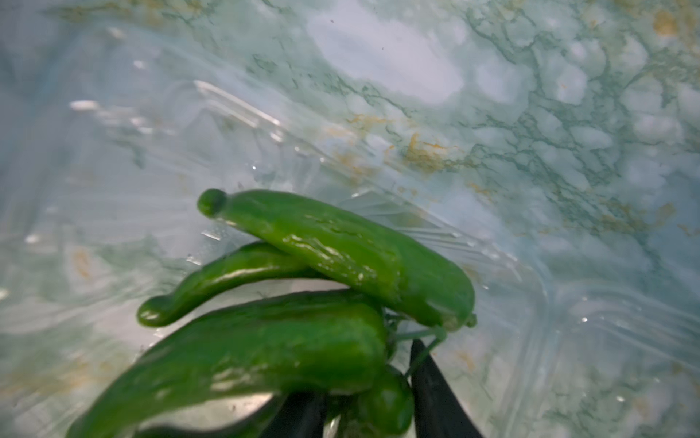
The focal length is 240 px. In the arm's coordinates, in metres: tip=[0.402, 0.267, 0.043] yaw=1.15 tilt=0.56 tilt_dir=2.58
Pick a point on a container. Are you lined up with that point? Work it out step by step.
Container: at (151, 123)
Going straight down, the gripper lands at: (364, 354)
Error right in the picture ≈ -0.106 m
Error up in the picture ≈ 0.095 m
Picture right, in the arm's axes = (cos(yaw), sin(yaw)) = (cos(1.15), sin(1.15)) = (0.408, 0.913)
Picture up, in the arm's axes = (-sin(yaw), cos(yaw)) = (-0.913, 0.408)
Move = error right × picture right + error up × picture up = -0.106 × (0.408, 0.913) + 0.095 × (-0.913, 0.408) = (-0.130, -0.058) m
Target = tip + move = (0.402, 0.267) + (-0.130, -0.058) = (0.272, 0.209) m
Length of the move = √((-0.130)² + (-0.058)²) = 0.142 m
Lined up (within 0.02 m)? 0.142 ≥ 0.02, so no
